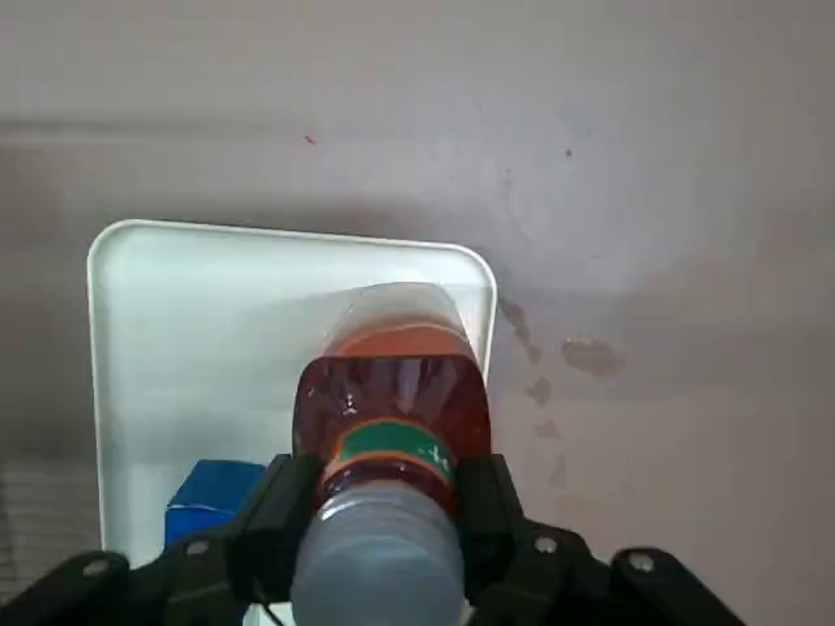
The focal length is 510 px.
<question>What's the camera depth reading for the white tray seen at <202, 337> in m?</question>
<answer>0.342 meters</answer>
